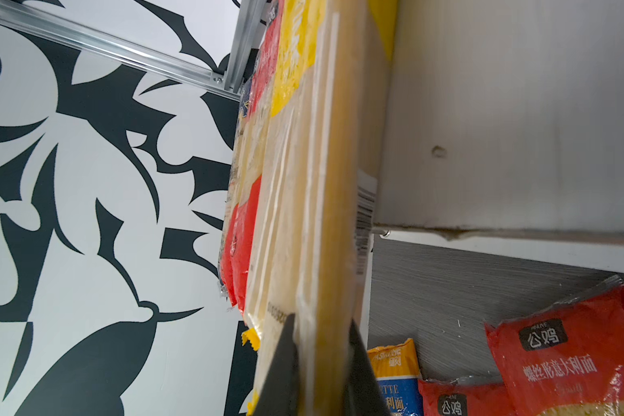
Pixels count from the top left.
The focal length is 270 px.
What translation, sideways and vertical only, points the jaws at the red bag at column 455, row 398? Translate 18.6 centimetres to the right and 35.0 centimetres down.
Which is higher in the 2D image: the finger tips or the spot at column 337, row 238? The spot at column 337, row 238 is higher in the 2D image.
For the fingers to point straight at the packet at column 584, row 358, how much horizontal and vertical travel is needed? Shift 25.3 centimetres to the right and 17.8 centimetres down.
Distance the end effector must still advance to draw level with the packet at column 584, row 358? Roughly 9.6 centimetres.
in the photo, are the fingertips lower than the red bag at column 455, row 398 No.
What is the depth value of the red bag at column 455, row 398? About 38.5 centimetres from the camera.
